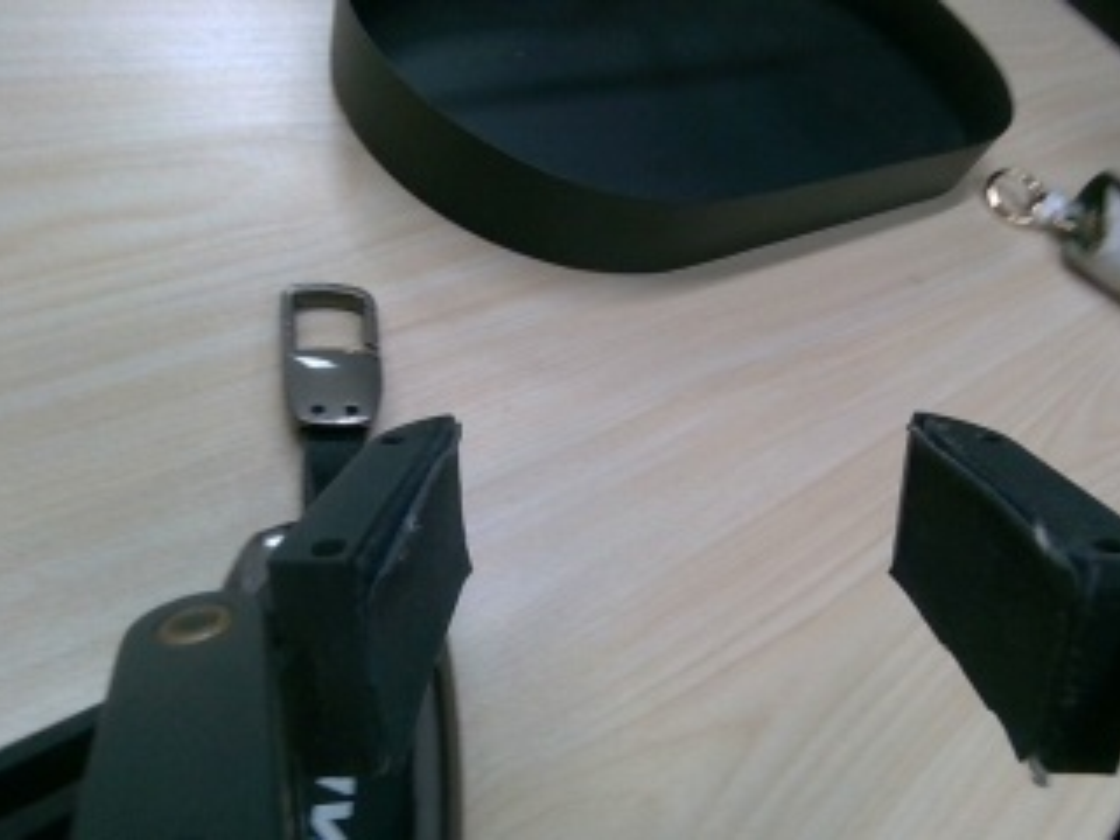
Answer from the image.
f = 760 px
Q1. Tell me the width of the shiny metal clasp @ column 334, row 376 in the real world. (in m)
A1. 0.020 meters, roughly.

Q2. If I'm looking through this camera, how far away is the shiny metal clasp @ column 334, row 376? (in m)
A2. About 0.166 meters from the camera.

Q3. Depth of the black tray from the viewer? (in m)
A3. The depth is 0.264 meters.

